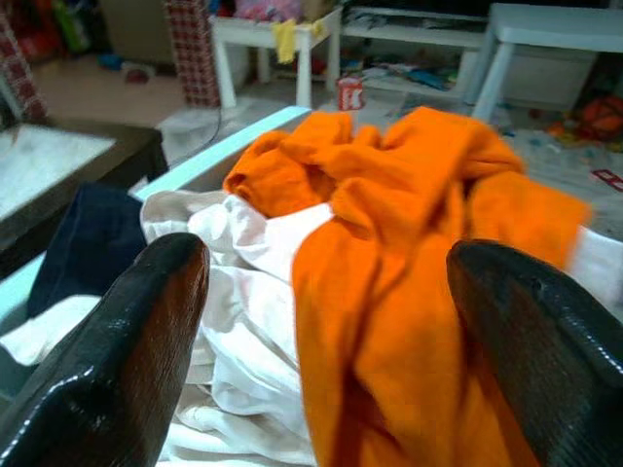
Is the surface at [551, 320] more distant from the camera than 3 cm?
yes
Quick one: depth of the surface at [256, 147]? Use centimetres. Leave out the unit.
26.7
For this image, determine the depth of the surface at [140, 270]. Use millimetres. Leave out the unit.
76
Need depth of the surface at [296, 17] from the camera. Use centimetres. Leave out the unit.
150.3
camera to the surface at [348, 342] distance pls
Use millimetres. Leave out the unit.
113
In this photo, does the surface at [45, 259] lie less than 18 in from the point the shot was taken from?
yes
